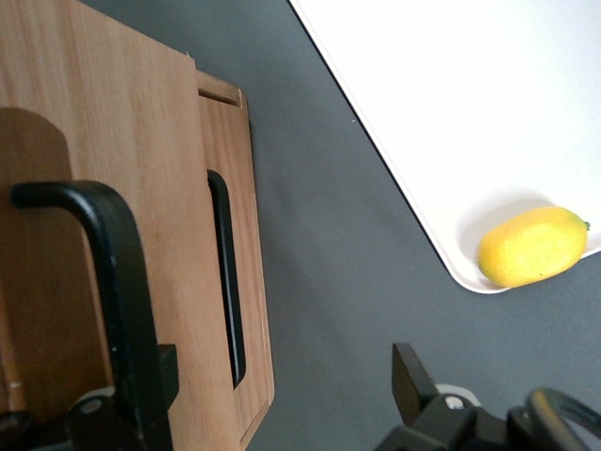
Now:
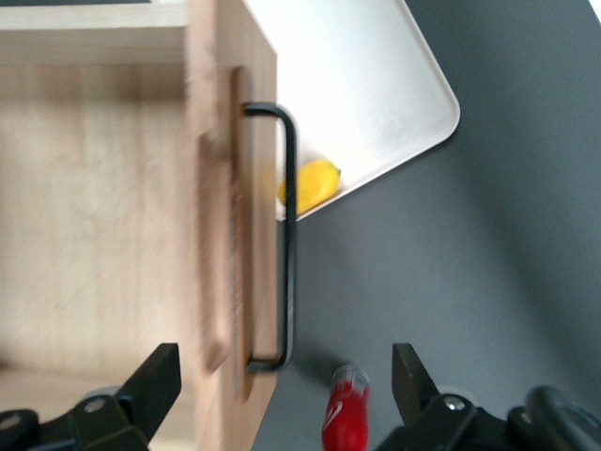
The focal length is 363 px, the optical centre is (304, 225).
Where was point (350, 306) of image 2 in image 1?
hidden
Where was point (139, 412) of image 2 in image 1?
on the gripper
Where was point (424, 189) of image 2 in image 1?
out of view
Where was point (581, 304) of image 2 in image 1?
out of view
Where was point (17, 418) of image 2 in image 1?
on the gripper
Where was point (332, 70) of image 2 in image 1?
[568, 63]
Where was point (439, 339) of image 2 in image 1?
out of view
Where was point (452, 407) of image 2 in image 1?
on the gripper
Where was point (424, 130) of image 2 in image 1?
out of view
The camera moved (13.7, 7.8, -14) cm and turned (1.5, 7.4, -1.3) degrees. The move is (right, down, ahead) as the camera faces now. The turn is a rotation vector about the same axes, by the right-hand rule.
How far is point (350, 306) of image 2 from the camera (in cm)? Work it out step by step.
In image 1: hidden, so can't triangulate
Depth ≈ 49.5 cm
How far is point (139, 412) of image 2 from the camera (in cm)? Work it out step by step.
In image 1: it moves with the camera, so can't triangulate
Depth ≈ 10.8 cm
